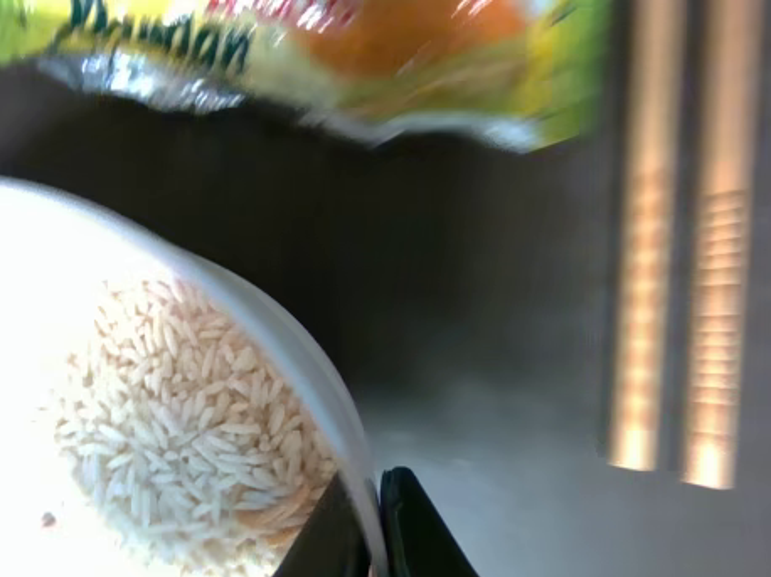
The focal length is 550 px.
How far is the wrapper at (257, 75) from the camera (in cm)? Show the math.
True size ≈ 12.9 cm
Opposite edges: (53, 75), (596, 75)
Size in the image = 596 - 53 = 543 px
Distance from the camera = focal length · true size / size in the image = 550 · 12.9 / 543 = 13.1 cm
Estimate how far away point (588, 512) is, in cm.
14.2
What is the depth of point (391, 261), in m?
0.135
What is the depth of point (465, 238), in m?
0.136
